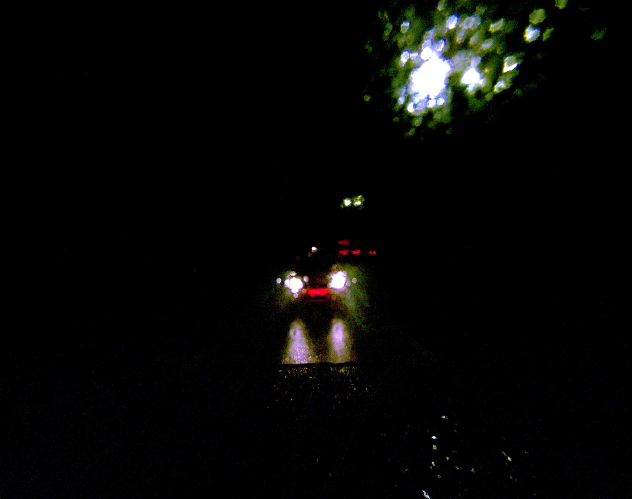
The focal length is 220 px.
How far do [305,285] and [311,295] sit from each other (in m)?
0.34

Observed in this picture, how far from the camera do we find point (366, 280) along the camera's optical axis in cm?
1146

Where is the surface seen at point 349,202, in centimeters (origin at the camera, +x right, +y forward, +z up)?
(595, 4063, 904)

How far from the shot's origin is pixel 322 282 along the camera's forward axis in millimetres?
6037

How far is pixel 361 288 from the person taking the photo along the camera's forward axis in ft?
30.5

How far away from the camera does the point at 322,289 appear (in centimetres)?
589

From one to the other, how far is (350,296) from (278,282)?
542cm

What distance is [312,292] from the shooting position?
5.84m

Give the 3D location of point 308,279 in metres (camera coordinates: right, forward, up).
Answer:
(-0.25, 6.33, -0.78)

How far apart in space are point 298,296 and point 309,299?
303mm

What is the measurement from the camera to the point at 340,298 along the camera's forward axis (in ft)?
19.9

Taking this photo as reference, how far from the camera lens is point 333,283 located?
6.19m

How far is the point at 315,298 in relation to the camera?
584cm

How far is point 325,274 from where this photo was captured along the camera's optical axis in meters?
5.95

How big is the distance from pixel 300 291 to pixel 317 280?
1.97 feet

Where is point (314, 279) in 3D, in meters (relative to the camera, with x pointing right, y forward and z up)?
(-0.06, 6.00, -0.75)
